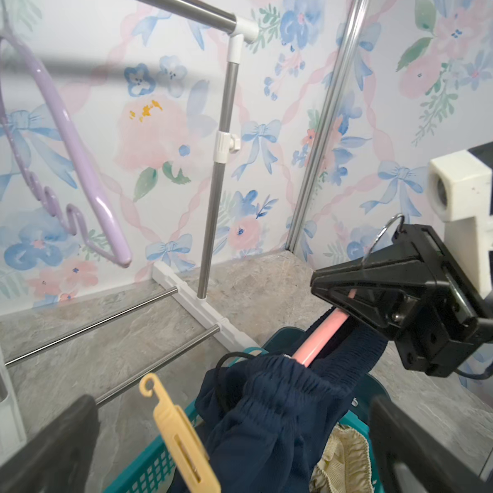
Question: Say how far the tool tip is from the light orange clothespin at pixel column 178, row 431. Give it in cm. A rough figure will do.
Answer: 9

